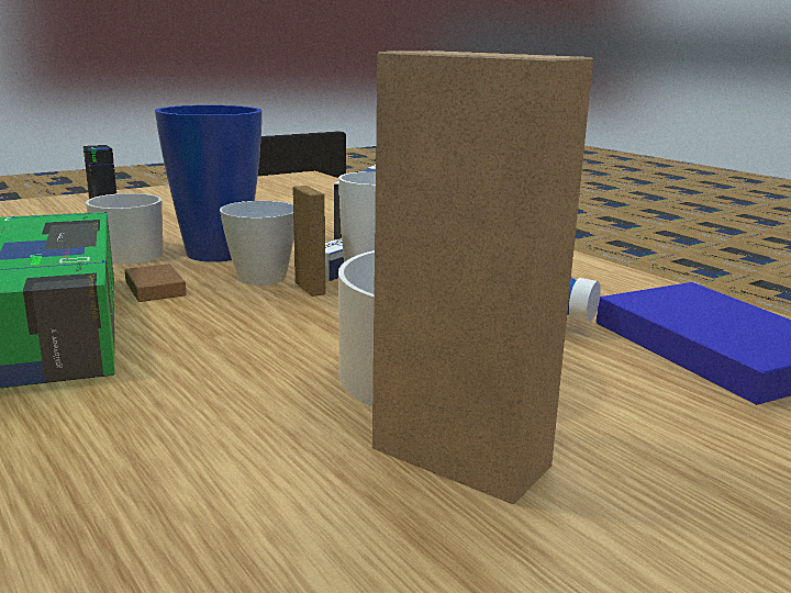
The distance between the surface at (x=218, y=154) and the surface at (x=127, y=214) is 0.100 m.
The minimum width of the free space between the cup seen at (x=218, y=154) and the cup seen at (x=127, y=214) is 0.011 m.
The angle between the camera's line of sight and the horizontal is 19°.
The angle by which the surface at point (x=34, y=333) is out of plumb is 0°.
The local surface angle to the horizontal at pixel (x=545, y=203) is 90°.
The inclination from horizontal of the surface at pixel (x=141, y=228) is 87°.
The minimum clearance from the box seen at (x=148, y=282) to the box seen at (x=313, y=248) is 0.091 m.
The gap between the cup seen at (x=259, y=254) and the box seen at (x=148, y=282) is 0.046 m.
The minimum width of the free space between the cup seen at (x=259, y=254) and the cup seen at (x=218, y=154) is 0.019 m.
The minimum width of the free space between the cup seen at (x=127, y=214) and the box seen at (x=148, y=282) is 0.054 m.
